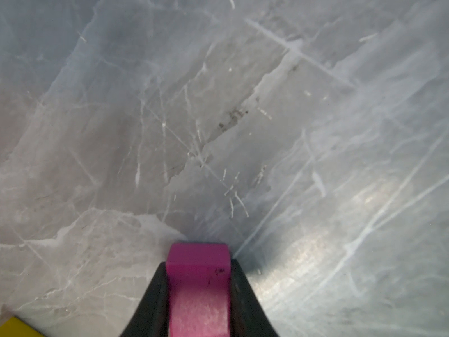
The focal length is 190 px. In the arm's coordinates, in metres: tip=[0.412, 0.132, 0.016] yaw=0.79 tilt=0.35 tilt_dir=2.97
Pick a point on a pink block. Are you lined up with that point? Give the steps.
Pink block: pixel (198, 263)
Going straight down, the gripper lands at: (202, 272)
Offset right in the picture ≈ 0.001 m
Offset up in the picture ≈ 0.012 m
Picture right, in the arm's axes = (cos(yaw), sin(yaw)) = (cos(0.79), sin(0.79)) = (0.704, 0.710)
Picture up, in the arm's axes = (-sin(yaw), cos(yaw)) = (-0.710, 0.704)
Move = offset right * picture right + offset up * picture up = 0.001 * (0.704, 0.710) + 0.012 * (-0.710, 0.704) = (-0.008, 0.009) m
New position = tip + move = (0.412, 0.132) + (-0.008, 0.009) = (0.404, 0.141) m
Distance to move = sqrt((-0.008)^2 + 0.009^2) = 0.012 m
Lined up (within 0.02 m)? 0.012 < 0.02, so yes
